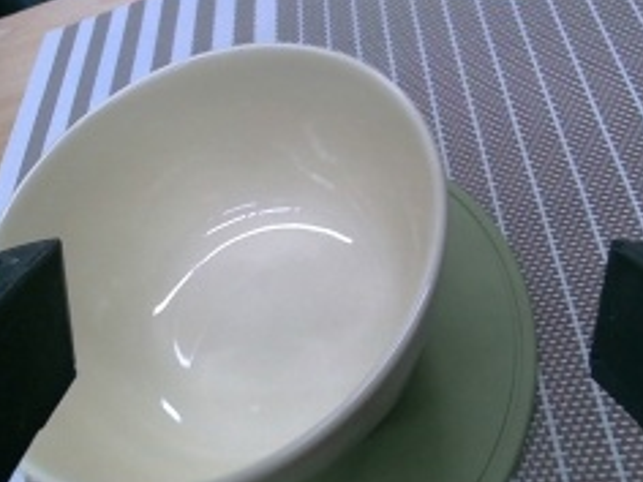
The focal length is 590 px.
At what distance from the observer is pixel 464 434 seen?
0.160 meters

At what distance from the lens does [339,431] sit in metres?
0.110

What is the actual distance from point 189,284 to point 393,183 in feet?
0.255

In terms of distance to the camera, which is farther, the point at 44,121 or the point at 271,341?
the point at 44,121

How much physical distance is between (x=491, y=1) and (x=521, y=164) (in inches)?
3.34

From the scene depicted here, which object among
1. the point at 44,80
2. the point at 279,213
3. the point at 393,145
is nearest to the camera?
the point at 393,145

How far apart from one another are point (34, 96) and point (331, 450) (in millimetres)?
281

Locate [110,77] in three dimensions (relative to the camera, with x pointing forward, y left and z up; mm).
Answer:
(300, 110, 85)

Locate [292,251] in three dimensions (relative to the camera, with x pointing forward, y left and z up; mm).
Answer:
(191, 10, -3)

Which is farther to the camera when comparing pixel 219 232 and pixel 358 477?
pixel 219 232

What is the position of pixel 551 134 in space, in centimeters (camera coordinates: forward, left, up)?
(20.6, -7.8, 3.6)

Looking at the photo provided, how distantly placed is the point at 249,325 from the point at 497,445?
0.078m

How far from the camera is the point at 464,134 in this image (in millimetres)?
217

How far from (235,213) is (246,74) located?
0.048m

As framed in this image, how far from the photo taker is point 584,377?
164mm

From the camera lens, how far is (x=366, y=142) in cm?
16.0

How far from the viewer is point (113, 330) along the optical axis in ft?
0.584

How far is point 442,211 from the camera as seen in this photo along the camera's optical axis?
120mm

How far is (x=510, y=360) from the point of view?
16.7 cm

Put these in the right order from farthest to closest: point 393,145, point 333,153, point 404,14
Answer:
point 404,14 → point 333,153 → point 393,145

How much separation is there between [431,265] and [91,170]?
10.9 cm

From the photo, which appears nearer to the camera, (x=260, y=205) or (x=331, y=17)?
(x=260, y=205)

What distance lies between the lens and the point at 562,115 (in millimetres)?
209
